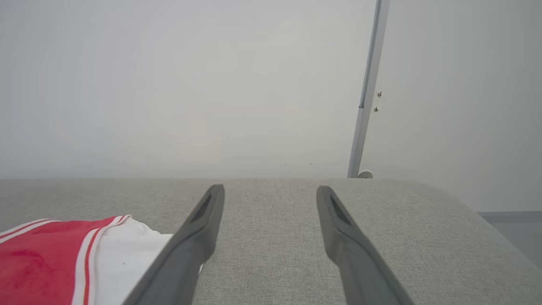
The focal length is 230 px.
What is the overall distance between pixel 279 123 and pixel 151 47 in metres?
0.31

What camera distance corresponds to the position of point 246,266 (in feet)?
0.82

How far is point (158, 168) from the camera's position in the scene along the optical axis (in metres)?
0.57

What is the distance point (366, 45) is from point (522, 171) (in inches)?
25.42

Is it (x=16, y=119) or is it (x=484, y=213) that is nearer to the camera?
(x=16, y=119)

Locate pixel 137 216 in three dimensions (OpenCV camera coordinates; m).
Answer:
(-0.185, 0.088, 0.320)

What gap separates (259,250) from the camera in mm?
268

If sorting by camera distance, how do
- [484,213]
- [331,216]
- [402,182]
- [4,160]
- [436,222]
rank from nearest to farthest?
1. [331,216]
2. [436,222]
3. [402,182]
4. [4,160]
5. [484,213]

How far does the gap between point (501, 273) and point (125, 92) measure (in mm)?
670

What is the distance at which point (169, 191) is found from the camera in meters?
0.38

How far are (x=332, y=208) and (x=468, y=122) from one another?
71.7 centimetres

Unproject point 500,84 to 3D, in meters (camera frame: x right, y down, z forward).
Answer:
(0.569, -0.169, 0.569)

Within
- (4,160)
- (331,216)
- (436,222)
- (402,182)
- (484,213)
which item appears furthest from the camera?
(484,213)

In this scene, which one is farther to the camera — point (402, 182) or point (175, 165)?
point (175, 165)

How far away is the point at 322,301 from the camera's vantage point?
0.22 meters

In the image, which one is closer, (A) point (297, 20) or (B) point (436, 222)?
(B) point (436, 222)

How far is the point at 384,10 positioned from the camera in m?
0.47

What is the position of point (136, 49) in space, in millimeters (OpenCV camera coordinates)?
(-270, -207, 461)

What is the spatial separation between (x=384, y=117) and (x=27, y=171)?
2.978ft

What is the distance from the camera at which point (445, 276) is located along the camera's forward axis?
243mm

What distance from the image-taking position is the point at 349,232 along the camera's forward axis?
81mm

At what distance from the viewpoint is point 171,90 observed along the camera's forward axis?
1.637ft

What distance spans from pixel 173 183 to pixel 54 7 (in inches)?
16.15
